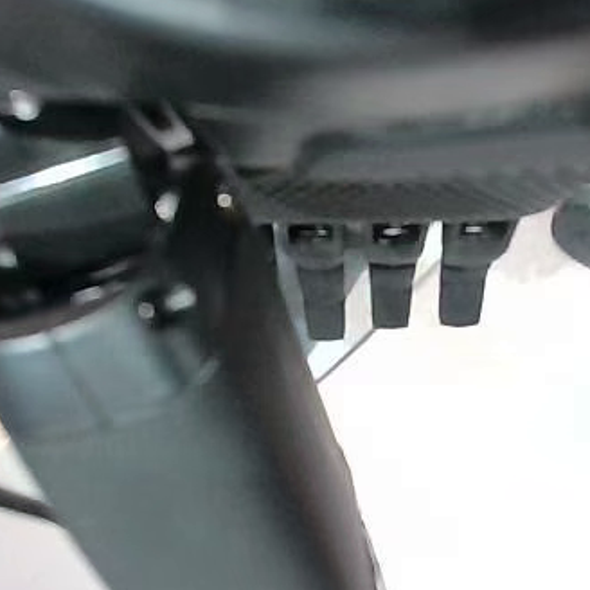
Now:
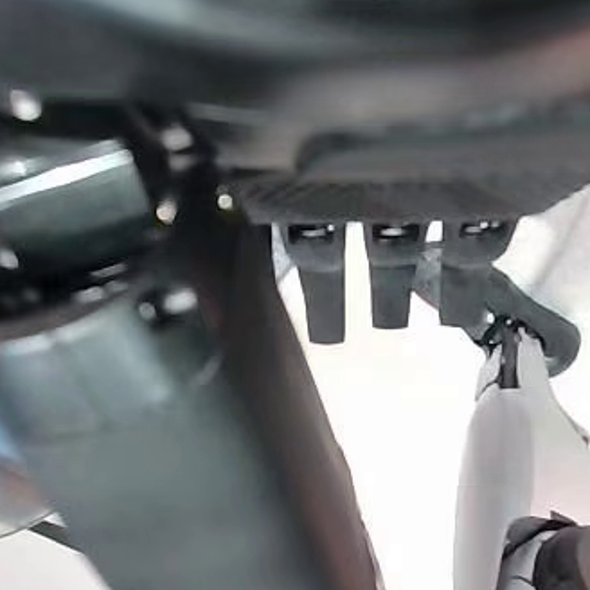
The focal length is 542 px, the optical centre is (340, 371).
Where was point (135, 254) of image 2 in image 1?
on the gripper
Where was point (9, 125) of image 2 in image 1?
on the gripper
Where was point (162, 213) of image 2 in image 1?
on the gripper
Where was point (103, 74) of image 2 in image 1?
on the gripper
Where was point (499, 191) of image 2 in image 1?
on the gripper
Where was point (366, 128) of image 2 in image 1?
on the gripper
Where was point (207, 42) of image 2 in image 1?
on the gripper
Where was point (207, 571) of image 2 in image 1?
on the gripper
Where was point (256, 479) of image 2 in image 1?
on the gripper
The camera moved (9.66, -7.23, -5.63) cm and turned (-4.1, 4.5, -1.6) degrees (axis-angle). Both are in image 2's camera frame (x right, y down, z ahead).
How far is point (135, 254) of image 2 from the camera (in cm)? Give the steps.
Same point in image 1: it moves with the camera, so can't triangulate
Estimated depth ≈ 5.2 cm
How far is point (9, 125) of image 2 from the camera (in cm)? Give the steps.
Same point in image 1: it moves with the camera, so can't triangulate
Estimated depth ≈ 4.8 cm
